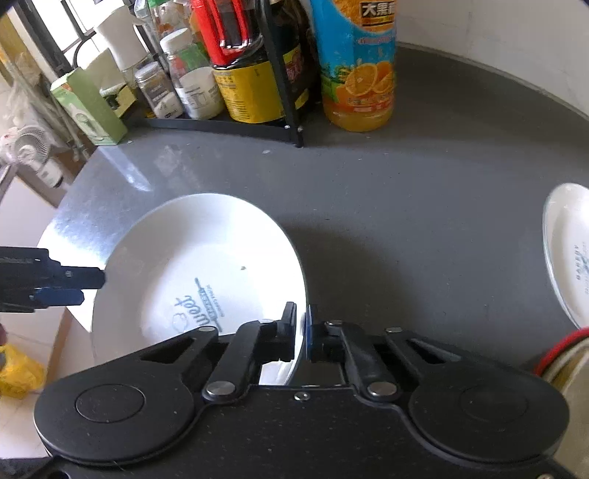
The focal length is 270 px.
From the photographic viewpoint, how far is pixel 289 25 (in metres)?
0.198

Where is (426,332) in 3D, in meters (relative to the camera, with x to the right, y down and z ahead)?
(0.108, 0.073, 0.207)

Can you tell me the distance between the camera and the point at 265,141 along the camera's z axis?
311mm

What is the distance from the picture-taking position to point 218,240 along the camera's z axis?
0.704ft

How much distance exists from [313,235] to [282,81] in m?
0.149

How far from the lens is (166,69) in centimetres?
29.0

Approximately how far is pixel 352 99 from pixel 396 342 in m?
0.250

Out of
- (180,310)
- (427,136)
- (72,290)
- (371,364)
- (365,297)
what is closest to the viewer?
(371,364)

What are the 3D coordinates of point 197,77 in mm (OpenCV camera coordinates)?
(-132, -218, 283)

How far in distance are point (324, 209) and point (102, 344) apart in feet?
0.784

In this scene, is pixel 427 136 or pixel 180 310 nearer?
pixel 180 310

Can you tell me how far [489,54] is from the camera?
24.0 centimetres

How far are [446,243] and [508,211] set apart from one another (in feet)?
0.315

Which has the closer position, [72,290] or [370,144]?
[72,290]

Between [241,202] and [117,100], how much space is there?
429 millimetres

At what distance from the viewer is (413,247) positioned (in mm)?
236

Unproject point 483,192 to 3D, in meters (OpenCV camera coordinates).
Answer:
(0.200, -0.060, 0.244)

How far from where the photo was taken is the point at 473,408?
0.143ft

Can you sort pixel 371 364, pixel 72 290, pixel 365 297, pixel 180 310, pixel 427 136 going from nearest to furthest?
pixel 371 364 → pixel 72 290 → pixel 180 310 → pixel 365 297 → pixel 427 136

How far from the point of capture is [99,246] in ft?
0.977

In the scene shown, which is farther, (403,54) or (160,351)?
(403,54)

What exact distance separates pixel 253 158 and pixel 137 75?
0.749 feet

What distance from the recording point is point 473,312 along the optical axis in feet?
0.670
